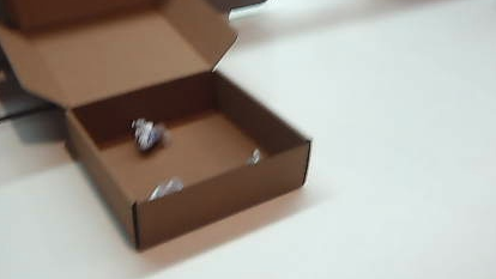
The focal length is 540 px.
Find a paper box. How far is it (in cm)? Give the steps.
Position in the image: (125, 46)
Endpoints: (71, 147), (235, 34)
Apparent span = √((235 − 71)² + (147 − 34)²) = 199 px
True span ≈ 25.6 cm
Distance from the camera = focal length × true span ÷ apparent span = 540 × 25.6 ÷ 199 = 69.5 cm
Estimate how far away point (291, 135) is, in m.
0.590
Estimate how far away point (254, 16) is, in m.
0.985
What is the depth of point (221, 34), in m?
0.721
